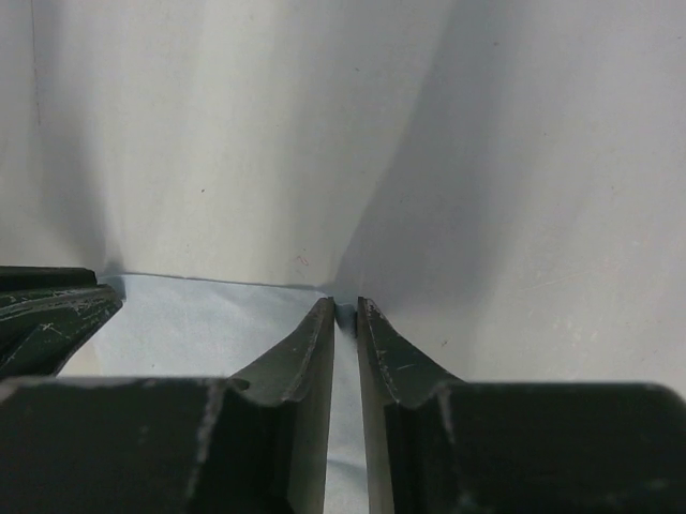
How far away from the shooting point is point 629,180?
0.120 meters

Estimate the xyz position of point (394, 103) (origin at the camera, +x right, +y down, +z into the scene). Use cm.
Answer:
(1.5, -5.1, 13.5)

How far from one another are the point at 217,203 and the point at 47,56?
0.319 feet

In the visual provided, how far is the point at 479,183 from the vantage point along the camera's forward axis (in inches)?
5.22

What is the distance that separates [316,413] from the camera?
8.9 centimetres

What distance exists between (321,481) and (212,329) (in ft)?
0.306

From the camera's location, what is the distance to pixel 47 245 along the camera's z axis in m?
0.195

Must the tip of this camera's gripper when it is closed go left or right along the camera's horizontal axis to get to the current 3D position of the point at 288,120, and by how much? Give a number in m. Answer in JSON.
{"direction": "left", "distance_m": 0.020}

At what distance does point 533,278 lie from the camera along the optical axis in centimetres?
13.4

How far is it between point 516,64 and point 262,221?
0.099 m

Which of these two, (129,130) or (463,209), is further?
(129,130)

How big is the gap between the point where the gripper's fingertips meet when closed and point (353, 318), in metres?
0.008

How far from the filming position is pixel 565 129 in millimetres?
122

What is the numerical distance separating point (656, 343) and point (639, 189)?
4.8 centimetres

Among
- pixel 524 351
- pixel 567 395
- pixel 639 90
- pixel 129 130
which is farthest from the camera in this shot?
pixel 129 130

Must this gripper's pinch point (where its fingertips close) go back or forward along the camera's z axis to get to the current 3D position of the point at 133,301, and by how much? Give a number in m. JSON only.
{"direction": "forward", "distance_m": 0.036}

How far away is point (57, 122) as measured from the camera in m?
0.178

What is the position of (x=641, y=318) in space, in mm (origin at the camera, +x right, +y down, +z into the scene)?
(90, 18, 126)

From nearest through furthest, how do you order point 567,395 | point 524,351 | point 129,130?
point 567,395 < point 524,351 < point 129,130

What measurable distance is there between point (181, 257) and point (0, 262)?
0.360ft

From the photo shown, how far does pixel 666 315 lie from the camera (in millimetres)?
124

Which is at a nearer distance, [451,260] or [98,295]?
[451,260]

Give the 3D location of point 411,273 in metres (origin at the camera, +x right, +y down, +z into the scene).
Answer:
(0.022, 0.005, 0.145)

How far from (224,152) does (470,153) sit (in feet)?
0.291

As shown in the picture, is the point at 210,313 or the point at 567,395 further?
the point at 210,313

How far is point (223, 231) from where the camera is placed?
0.164m

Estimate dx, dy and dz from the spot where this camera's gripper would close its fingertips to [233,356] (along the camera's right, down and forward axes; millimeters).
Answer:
(-47, 23, 26)
